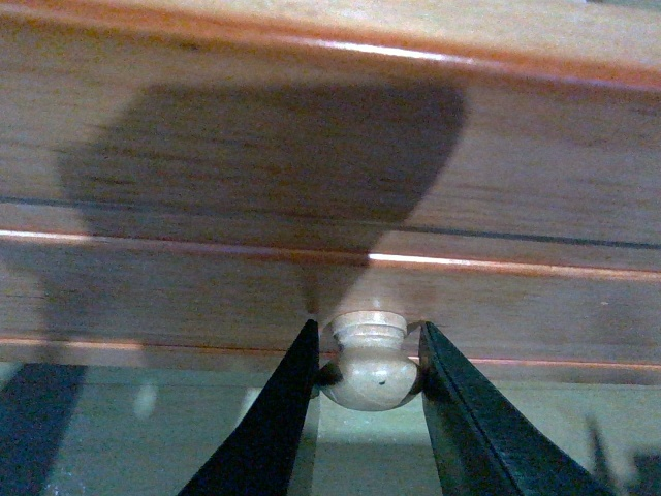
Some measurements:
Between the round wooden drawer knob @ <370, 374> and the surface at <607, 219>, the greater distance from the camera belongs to the round wooden drawer knob @ <370, 374>.
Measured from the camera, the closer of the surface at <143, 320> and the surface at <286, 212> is the surface at <286, 212>.
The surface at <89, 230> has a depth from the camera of 6.8 cm.
